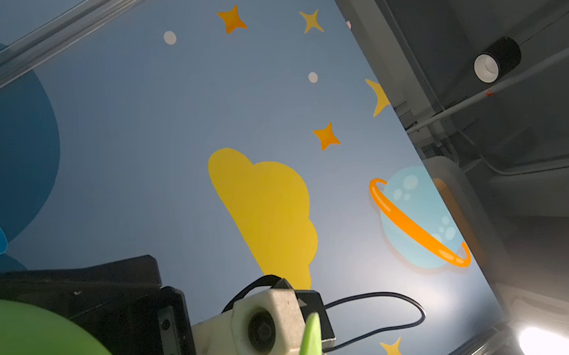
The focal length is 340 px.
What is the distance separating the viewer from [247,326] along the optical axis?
15.5 centimetres

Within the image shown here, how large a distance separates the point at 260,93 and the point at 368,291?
0.476 meters

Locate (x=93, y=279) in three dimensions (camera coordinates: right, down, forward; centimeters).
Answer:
(-9.2, 4.6, 15.9)

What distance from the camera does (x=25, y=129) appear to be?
68.7cm

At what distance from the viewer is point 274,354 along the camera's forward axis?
145 mm

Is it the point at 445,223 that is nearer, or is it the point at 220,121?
the point at 220,121

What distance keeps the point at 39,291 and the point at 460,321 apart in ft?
2.848

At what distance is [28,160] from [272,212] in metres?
0.496

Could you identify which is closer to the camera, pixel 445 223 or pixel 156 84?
pixel 156 84

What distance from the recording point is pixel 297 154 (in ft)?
2.464

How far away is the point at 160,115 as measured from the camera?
720mm

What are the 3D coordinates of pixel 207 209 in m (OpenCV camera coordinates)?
(-0.165, 0.070, 0.719)

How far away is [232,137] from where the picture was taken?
736 millimetres

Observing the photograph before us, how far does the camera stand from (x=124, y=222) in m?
0.696

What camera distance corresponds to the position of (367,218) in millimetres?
761

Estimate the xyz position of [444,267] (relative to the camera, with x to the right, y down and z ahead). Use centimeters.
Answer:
(37.7, 20.3, 77.4)

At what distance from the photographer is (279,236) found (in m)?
0.734

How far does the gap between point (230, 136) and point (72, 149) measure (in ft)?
1.034

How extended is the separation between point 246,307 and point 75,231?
2.196 feet

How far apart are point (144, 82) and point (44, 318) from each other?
0.685m

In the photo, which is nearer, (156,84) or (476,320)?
(156,84)
